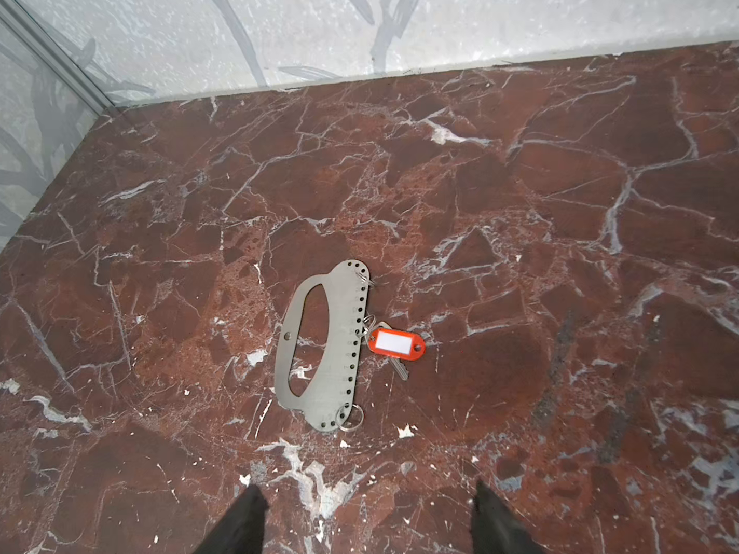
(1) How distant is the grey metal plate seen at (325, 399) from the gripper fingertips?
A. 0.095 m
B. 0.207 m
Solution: B
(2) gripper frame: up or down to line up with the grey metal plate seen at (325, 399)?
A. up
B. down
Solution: B
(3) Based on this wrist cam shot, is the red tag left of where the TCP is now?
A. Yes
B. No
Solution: B
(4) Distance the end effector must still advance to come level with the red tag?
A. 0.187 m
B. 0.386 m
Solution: A
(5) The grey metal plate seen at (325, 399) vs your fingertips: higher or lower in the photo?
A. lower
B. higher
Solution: B
